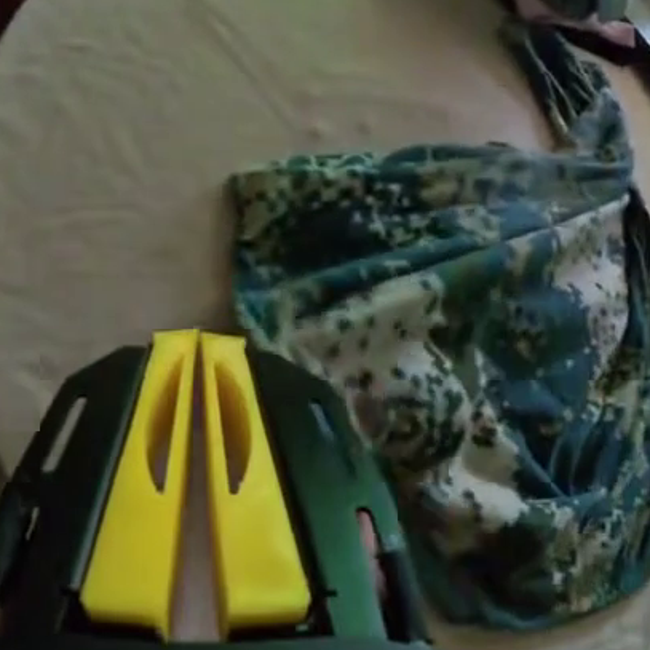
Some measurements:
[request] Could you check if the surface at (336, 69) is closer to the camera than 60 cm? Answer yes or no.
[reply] yes
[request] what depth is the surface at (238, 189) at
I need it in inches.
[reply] The camera is 10.7 in from the surface at (238, 189).
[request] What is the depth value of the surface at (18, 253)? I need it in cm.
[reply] 21.3 cm from the camera.
